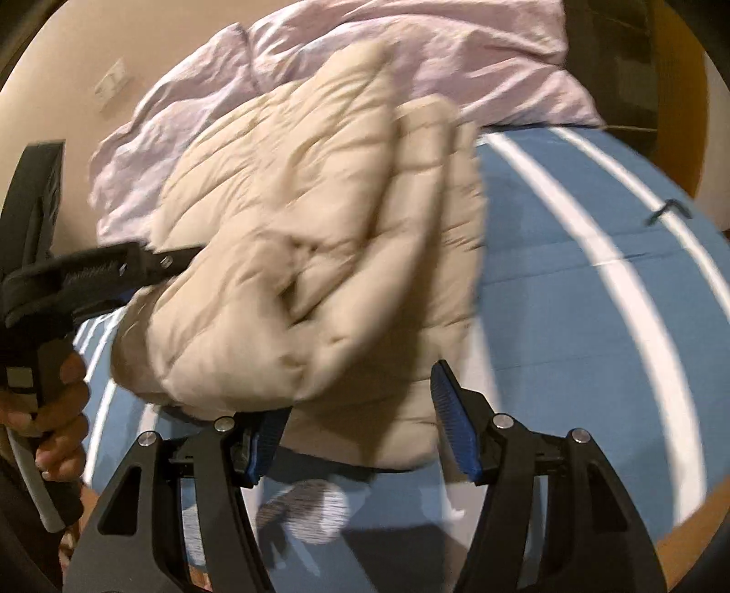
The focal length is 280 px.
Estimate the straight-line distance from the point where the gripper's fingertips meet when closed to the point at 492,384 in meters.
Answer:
0.071

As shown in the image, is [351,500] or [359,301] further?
[351,500]

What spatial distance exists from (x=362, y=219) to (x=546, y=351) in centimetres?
12.8

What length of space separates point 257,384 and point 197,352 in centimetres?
2.4

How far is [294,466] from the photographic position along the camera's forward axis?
13.8 centimetres

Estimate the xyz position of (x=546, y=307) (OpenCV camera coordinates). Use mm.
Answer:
(118, 7, 152)

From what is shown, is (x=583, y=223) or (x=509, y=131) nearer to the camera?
(x=583, y=223)

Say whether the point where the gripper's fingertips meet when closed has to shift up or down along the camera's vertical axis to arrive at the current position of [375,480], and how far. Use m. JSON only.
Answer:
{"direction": "down", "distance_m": 0.058}

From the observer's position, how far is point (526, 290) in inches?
6.49

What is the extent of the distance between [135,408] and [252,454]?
26.3 centimetres

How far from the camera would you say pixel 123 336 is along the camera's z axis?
0.112 meters

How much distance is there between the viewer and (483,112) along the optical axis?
326 millimetres

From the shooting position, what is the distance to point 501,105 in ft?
1.027

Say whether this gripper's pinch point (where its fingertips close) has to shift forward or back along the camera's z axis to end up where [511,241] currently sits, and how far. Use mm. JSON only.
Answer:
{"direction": "forward", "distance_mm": 68}

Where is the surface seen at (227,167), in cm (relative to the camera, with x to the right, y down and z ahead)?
(-9.7, -9.3, 17.0)

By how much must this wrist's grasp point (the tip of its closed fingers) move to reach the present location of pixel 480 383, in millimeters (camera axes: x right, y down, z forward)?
(64, 11, 9)

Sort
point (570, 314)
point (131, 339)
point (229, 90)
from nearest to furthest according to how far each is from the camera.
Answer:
point (131, 339) < point (570, 314) < point (229, 90)

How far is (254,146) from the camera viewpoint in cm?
16.6

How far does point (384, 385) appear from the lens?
0.400 feet

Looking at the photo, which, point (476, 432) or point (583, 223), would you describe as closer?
point (476, 432)

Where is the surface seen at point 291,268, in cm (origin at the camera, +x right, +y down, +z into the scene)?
(-2.3, -0.9, 8.9)

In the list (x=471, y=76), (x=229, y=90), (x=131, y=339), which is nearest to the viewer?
(x=131, y=339)

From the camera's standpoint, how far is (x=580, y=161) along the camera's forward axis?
0.242m

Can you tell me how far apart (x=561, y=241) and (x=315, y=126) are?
197 mm

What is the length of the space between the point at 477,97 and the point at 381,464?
1.503 feet

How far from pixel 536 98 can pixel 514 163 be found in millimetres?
183

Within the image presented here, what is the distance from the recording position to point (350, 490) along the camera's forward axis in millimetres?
122
